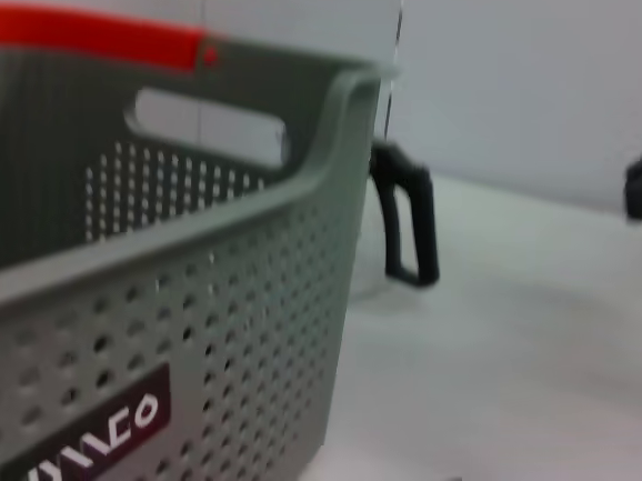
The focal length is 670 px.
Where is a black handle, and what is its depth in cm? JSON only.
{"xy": [393, 170], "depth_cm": 47.4}
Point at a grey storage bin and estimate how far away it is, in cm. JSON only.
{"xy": [176, 274], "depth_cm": 18.8}
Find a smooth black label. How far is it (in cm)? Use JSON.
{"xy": [80, 452], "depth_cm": 17.2}
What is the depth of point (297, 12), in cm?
66.0
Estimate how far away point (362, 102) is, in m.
0.26
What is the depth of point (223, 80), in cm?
35.6
